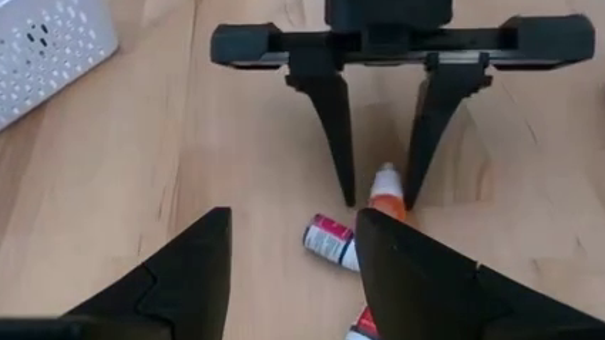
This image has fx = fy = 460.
The orange vial at <386, 188> left of the gripper? Yes or no?
no

What's the approach distance from the fingertips to the orange vial at <386, 188>, in millimeters? Number only.
129

